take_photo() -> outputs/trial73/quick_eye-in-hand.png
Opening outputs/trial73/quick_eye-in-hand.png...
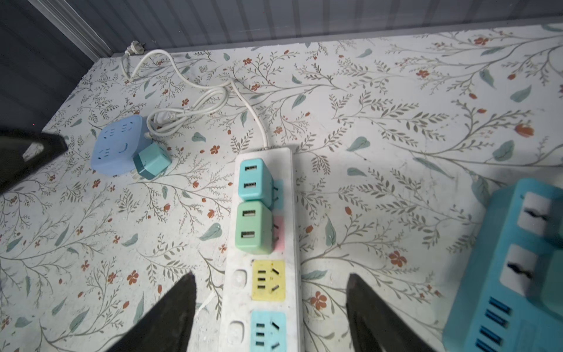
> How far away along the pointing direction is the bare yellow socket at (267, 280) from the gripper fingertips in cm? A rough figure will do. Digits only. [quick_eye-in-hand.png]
7
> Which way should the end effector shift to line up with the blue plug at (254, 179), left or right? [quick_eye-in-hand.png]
left
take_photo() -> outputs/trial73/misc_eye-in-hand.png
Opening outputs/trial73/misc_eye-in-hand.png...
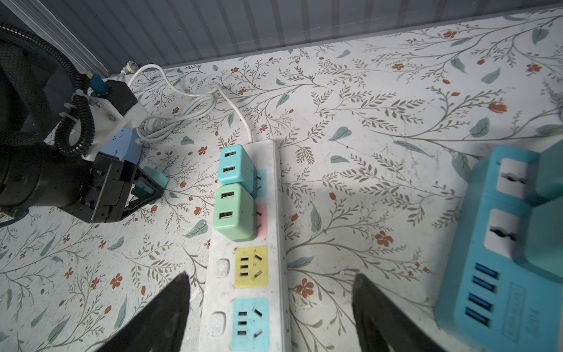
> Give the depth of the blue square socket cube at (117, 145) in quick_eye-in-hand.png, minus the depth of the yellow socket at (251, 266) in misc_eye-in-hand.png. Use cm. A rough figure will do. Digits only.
15
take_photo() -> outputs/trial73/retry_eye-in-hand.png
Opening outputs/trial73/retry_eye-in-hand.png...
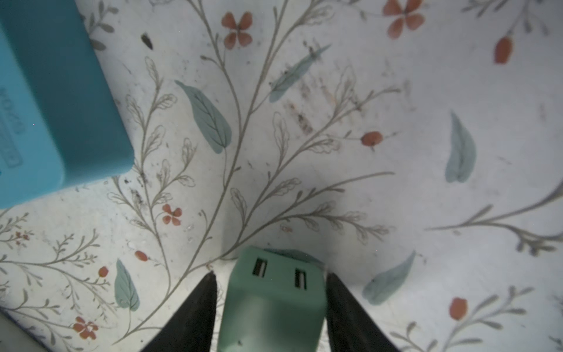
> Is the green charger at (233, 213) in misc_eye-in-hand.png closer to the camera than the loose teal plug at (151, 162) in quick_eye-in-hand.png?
Yes.
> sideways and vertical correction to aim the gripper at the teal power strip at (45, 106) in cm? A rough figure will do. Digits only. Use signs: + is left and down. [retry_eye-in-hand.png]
(8, -8)
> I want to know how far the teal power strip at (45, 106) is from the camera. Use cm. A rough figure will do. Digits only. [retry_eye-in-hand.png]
7
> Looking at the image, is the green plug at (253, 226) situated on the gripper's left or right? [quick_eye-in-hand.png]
left
